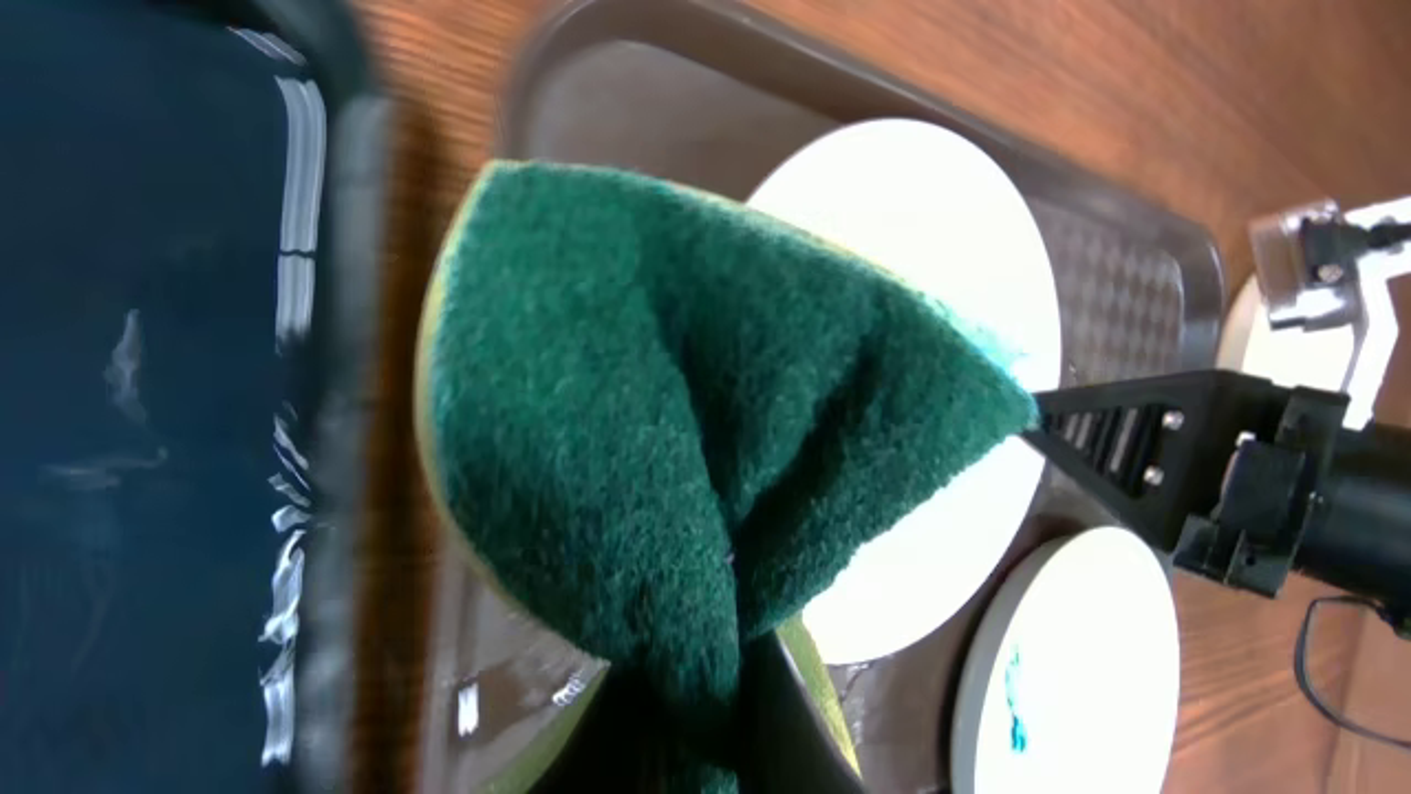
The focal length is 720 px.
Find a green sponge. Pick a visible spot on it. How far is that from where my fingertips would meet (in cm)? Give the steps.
Where the fingertips would meet: at (698, 652), depth: about 9.5 cm
Green sponge: at (708, 398), depth: about 8.1 cm
Forward = object depth - fingertip depth = 8.1 - 9.5 = -1.4 cm
Right of the fingertips: about 0.1 cm
Down from the fingertips: about -3.4 cm
Total distance = sqrt(forward^2 + right^2 + down^2) = sqrt((-1.4)^2 + 0.1^2 + (-3.4)^2) = 3.7 cm
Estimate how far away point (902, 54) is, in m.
0.256
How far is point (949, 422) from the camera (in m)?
0.082
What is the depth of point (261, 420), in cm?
16.0
